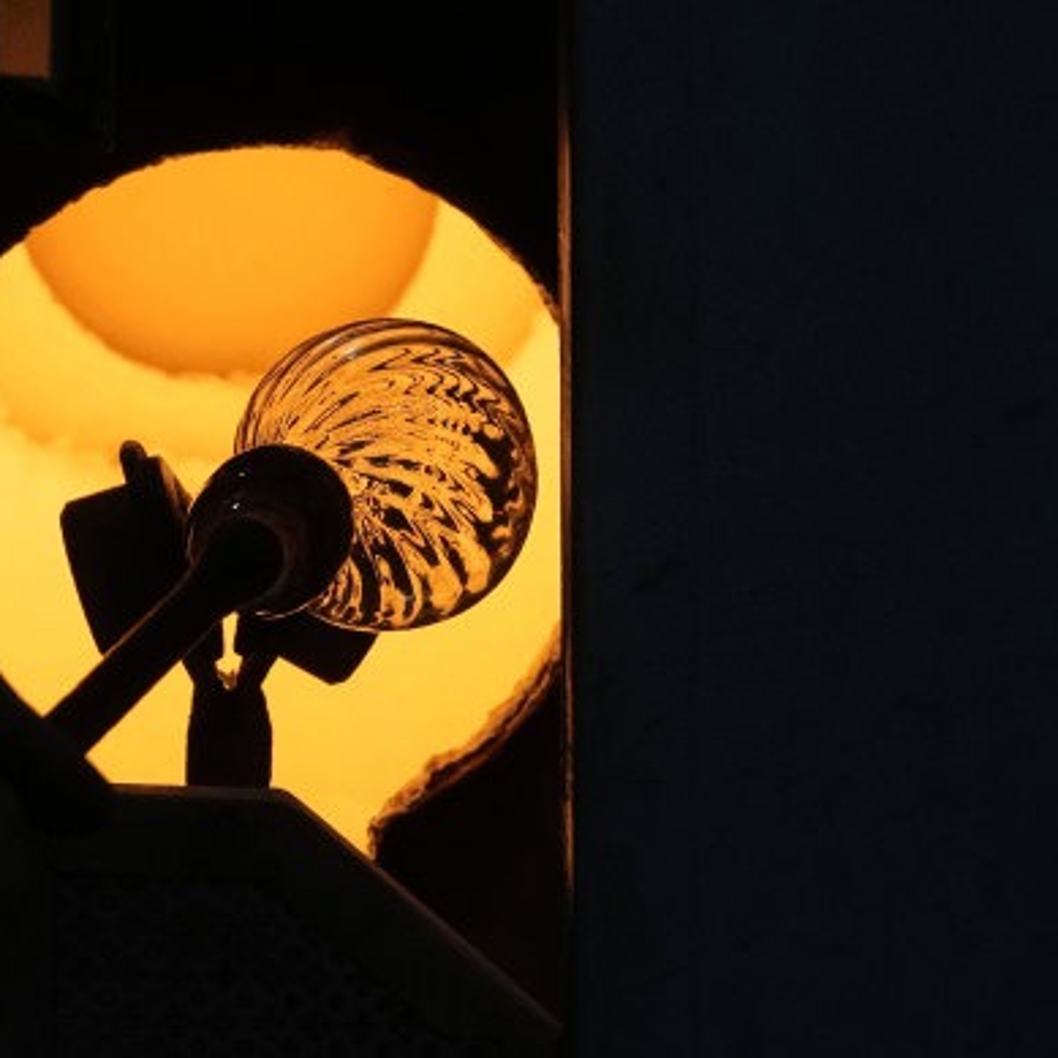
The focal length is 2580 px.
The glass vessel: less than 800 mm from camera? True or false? false
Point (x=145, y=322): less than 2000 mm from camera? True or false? true
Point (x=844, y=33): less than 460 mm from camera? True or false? false
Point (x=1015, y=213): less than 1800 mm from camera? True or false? true
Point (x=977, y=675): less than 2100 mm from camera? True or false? true
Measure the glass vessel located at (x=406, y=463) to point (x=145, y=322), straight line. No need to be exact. Just about 392 mm.
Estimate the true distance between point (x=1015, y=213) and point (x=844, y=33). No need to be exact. The distance is about 88 mm.
